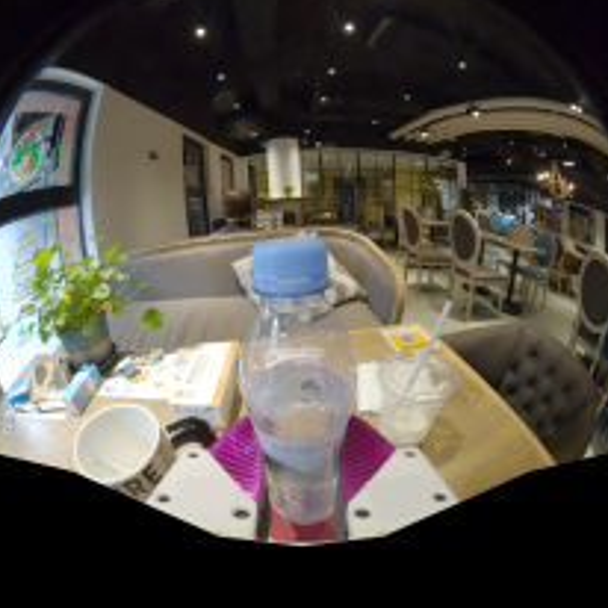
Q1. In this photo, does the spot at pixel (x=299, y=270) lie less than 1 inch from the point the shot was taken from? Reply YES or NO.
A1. NO

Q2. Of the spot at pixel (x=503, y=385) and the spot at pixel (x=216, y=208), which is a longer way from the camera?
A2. spot at pixel (x=216, y=208)

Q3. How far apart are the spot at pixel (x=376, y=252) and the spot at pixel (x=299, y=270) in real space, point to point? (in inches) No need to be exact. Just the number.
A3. 45

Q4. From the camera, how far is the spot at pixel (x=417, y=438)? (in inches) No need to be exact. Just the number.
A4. 10

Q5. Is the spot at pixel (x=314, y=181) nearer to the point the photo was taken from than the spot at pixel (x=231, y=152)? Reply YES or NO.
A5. NO

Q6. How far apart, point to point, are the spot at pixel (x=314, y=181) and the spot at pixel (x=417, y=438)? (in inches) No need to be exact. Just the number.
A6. 243

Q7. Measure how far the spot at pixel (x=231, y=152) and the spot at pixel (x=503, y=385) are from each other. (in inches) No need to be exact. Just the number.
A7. 232

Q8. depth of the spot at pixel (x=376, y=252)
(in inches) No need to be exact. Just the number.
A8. 45

